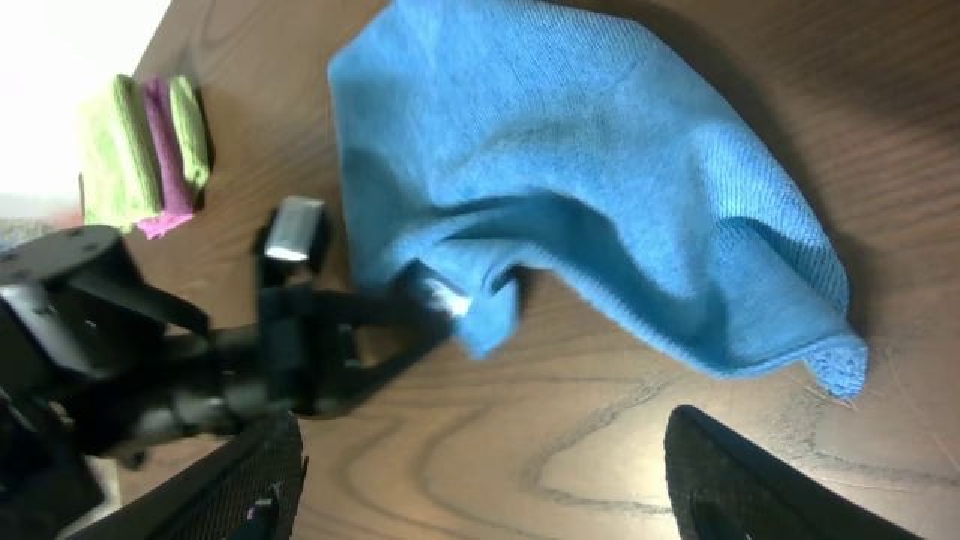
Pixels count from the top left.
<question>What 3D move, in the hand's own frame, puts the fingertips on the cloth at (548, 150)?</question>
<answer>right: 0.034 m / up: 0.025 m / forward: 0.163 m</answer>
